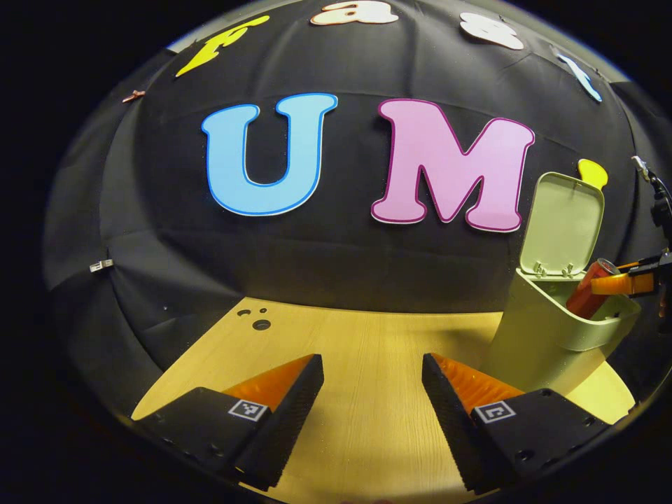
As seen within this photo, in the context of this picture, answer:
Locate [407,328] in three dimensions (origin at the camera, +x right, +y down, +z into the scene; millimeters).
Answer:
(183, 231, 538)

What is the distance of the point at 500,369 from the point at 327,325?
0.442 metres

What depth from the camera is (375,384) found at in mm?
368

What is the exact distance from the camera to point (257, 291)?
64.6 centimetres

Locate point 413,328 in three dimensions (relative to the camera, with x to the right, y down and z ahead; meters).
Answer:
(0.200, 0.231, 0.535)

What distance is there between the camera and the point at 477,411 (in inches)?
2.13

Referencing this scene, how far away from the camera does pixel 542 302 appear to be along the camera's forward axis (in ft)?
0.613

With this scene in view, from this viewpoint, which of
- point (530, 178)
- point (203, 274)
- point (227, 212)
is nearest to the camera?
point (530, 178)

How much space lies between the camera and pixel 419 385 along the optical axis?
34.9 cm

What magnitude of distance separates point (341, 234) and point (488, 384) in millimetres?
434

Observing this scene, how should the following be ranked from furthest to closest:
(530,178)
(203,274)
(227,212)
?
(203,274), (227,212), (530,178)

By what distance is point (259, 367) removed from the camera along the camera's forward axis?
0.423 metres

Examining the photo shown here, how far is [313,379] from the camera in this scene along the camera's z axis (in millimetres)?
125

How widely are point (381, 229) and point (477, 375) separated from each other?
15.72 inches

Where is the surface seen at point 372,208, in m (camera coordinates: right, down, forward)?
(0.072, -0.102, 0.445)

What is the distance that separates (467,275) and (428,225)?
188mm

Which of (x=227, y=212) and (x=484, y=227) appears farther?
(x=227, y=212)

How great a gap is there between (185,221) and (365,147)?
1.688 ft

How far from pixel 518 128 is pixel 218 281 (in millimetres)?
930

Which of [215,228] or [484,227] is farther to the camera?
[215,228]

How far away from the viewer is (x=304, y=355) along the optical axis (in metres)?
0.467

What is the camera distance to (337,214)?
0.468m

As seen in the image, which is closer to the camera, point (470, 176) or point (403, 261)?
point (470, 176)
